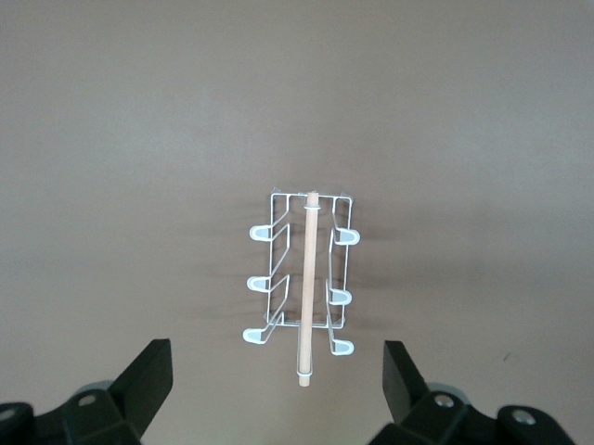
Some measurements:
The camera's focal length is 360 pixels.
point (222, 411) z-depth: 26.2 inches
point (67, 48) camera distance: 22.7 inches
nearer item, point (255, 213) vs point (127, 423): Point (127, 423)
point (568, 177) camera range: 23.0 inches
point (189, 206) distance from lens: 24.0 inches
